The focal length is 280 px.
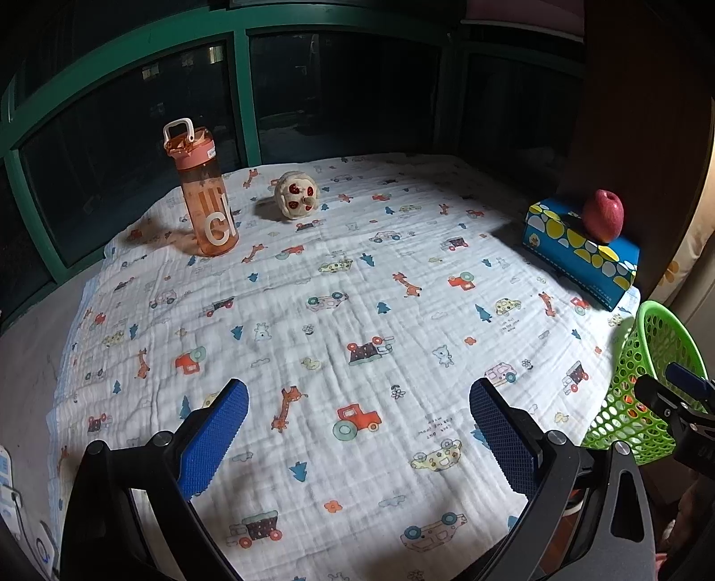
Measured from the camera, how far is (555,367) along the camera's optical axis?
0.857 ft

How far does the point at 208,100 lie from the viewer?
40.9cm

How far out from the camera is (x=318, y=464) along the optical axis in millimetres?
210

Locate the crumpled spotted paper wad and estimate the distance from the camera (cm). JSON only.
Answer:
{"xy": [296, 195], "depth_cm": 44.6}

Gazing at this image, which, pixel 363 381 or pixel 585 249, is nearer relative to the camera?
pixel 363 381

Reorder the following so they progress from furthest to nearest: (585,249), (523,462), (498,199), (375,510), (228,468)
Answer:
1. (498,199)
2. (585,249)
3. (228,468)
4. (375,510)
5. (523,462)

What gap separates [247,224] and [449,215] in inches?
15.61

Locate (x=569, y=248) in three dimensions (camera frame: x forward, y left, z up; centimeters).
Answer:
(34.4, -34.8, 9.0)

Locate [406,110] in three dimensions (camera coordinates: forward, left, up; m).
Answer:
(0.663, -0.148, 0.576)

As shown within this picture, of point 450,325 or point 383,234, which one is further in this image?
point 383,234

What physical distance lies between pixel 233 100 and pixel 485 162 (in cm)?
73.3

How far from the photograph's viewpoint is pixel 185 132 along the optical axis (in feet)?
0.907

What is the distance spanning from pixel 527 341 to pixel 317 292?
0.914 ft

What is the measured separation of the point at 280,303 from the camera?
0.344m

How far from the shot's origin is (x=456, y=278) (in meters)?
0.376

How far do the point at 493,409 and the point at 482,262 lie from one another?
1.190 feet

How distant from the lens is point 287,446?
221 mm

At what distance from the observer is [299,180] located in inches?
17.55
